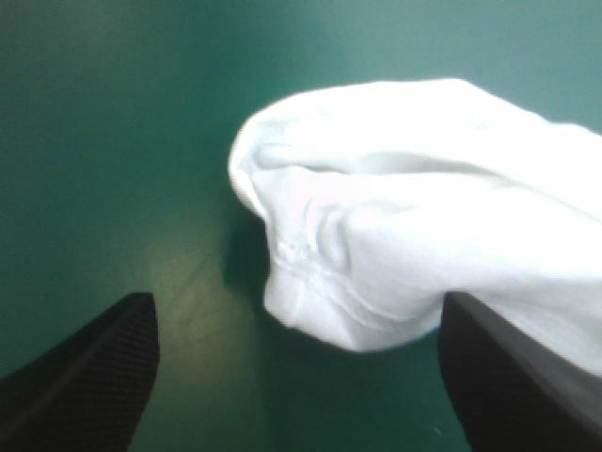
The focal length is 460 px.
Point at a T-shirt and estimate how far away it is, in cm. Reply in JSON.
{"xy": [423, 236], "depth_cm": 11.6}
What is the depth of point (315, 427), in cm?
15.8
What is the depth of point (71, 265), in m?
0.16
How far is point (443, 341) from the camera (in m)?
0.12
